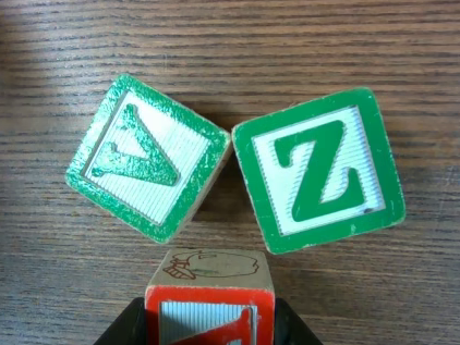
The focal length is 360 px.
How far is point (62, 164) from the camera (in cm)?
11.7
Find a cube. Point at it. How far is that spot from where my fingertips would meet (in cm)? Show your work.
Where the fingertips would meet: pixel (209, 315), depth ≈ 9.5 cm
Cube: pixel (314, 147), depth ≈ 7.5 cm
Forward = object depth - fingertip depth = 7.5 - 9.5 = -2.0 cm
Right of the fingertips ≈ 2.2 cm
Down from the fingertips ≈ -4.3 cm
Straight-line distance = sqrt(forward^2 + right^2 + down^2) = sqrt((-2.0)^2 + 2.2^2 + (-4.3)^2) = 5.2 cm
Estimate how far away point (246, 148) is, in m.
0.078
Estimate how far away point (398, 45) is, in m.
0.099
